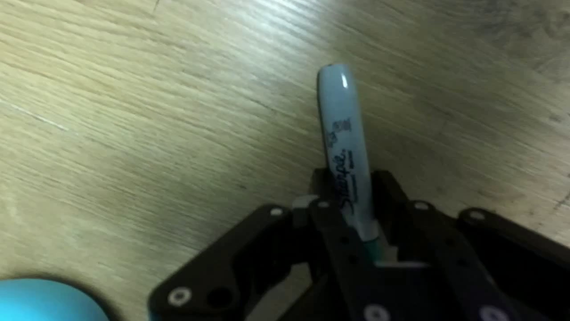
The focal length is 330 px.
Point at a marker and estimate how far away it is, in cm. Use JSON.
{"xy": [347, 147], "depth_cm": 16.1}
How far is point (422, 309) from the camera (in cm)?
8.1
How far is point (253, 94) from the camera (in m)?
0.166
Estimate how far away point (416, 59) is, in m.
0.166
